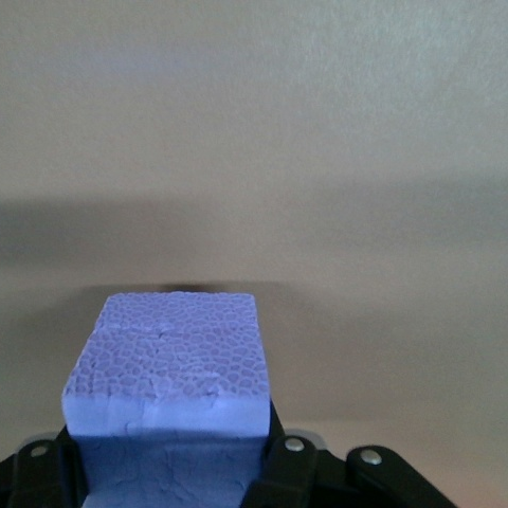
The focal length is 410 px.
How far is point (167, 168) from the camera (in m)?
0.18
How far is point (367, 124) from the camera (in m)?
0.17
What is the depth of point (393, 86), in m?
0.17
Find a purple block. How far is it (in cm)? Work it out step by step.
Position in the image: (167, 392)
Edges: (62, 400), (269, 400)
Span in pixels = 269 - 62 = 207 px
True span ~ 5.6 cm
Distance from the camera = focal length * true span / span in pixels = 410 * 5.6 / 207 = 11.1 cm
